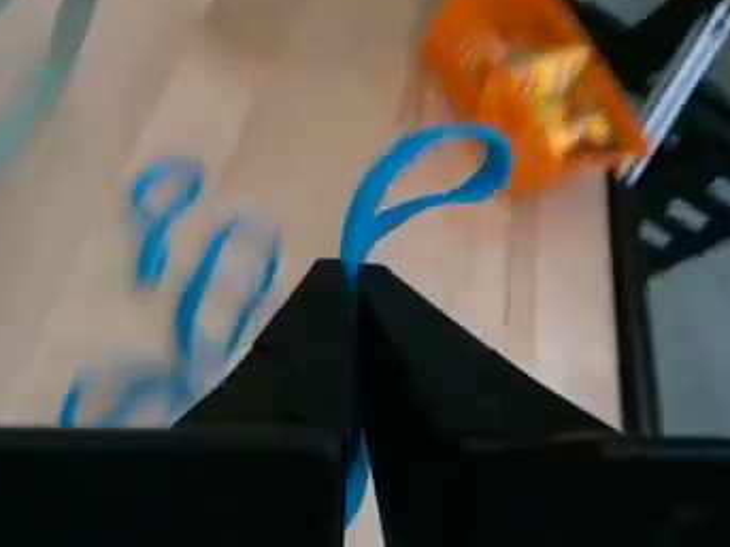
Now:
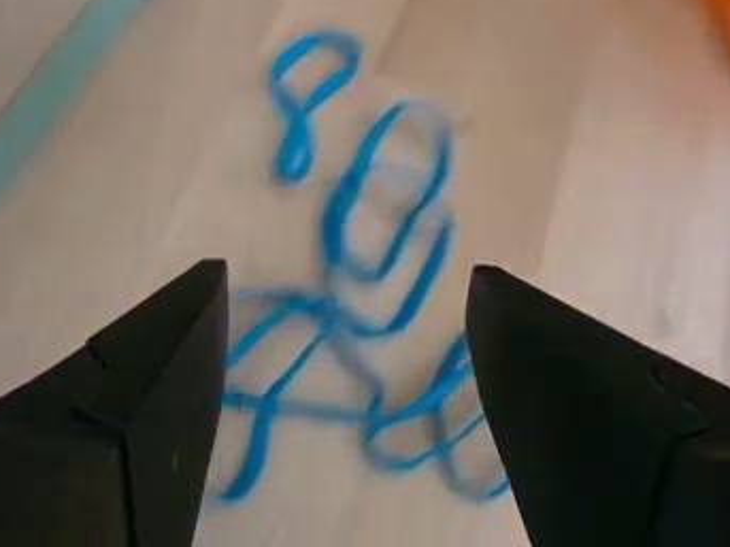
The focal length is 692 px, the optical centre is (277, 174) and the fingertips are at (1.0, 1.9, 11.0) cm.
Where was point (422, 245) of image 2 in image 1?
[255, 330]
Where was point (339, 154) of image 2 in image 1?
[188, 260]
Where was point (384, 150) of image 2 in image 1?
[224, 256]
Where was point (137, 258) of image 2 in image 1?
[16, 356]
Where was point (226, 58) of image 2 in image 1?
[92, 186]
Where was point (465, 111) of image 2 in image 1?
[288, 225]
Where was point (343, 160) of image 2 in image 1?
[192, 265]
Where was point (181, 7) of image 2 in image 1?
[55, 145]
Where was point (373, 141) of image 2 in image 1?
[215, 249]
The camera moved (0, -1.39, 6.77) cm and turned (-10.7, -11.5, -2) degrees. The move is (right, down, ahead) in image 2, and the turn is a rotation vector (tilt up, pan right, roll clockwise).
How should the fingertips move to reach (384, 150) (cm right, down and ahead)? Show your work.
Match in image 1: (224, 256)
Lens distortion: small
With the camera's turn undone = (224, 256) rotated by (10.7, 11.5, 2) degrees = (363, 127)
Shift in y = 127 - 150 = -23 px
Pixels from centre = 127 - 174 = -47 px
Depth = (focal length * move down - pixels from centre * move ahead) / shift = (692 * (-1.39) - (-47) * 6.77) / (-23) = (-961.88 - (-318.19)) / (-23) = -643.69 / (-23) = 28.0 cm
Right of the camera = (x - centre x) * depth / focal length = (384 - 277) * 28.0 / 692 = 4.3 cm
Down from the camera = (y - centre y) * depth / focal length = (150 - 174) * 28.0 / 692 = -1.0 cm
Offset = (right, down, depth) - fingertips = (4.3, -1.0, 28.0) - (1.0, 1.9, 11.0) = (3.3, -2.9, 17.0) cm
Between the fingers? no
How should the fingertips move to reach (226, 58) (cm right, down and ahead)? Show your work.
Match in image 1: (92, 186)
Lens distortion: small, but the shift is too small to rely on once the turn is undone
Depth by eye ~ 28.0 cm
Right of the camera = (x - centre x) * depth / focal length = (226 - 277) * 28.0 / 692 = -2.1 cm
Down from the camera = (y - centre y) * depth / focal length = (58 - 174) * 28.0 / 692 = -4.7 cm
Offset = (right, down, depth) - fingertips = (-2.1, -4.7, 28.0) - (1.0, 1.9, 11.0) = (-3.1, -6.6, 17.0) cm
Between the fingers? no
